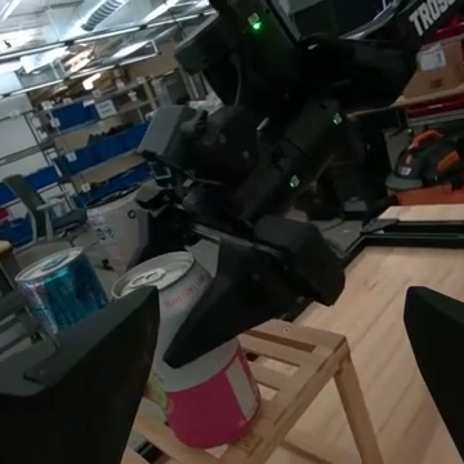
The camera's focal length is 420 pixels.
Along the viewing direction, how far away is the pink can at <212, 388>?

Its depth is about 0.256 metres.

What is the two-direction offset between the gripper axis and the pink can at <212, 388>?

That's 0.035 metres to the left and 0.120 metres down.

